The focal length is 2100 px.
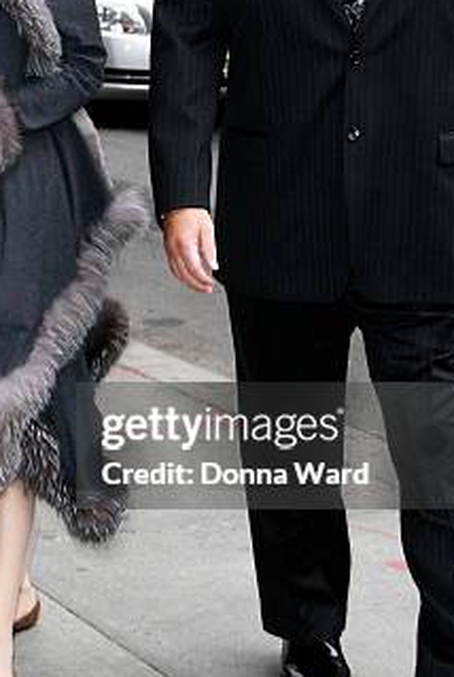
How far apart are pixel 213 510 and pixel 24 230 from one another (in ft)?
5.32

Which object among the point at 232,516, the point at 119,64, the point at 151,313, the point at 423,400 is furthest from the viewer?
the point at 119,64

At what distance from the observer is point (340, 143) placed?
382cm

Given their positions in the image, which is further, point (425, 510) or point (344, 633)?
point (344, 633)

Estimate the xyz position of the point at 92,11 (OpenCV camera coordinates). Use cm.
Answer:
(-27, -64, 411)

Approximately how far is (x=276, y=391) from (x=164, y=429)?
199 centimetres

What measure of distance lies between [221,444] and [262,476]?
6.58 feet

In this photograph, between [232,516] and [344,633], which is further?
[232,516]

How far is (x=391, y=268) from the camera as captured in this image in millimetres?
3814

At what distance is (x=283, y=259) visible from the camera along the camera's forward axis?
12.8ft

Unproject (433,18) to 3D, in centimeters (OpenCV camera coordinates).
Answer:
(37, -57, 375)

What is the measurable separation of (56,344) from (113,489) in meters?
0.36

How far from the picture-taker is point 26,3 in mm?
3923

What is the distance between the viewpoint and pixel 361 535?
5266 mm

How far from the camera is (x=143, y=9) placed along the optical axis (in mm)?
13663

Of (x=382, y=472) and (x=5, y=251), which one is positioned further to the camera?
(x=382, y=472)

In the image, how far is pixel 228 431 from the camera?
20.8 feet

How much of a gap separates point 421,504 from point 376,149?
0.64m

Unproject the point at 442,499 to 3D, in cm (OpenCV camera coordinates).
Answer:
(38, 29, 377)

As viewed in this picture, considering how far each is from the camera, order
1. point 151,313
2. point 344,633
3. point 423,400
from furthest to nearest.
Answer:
point 151,313 > point 344,633 > point 423,400

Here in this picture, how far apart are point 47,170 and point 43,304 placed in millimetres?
259

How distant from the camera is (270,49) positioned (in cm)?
384

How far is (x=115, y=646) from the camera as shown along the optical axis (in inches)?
174
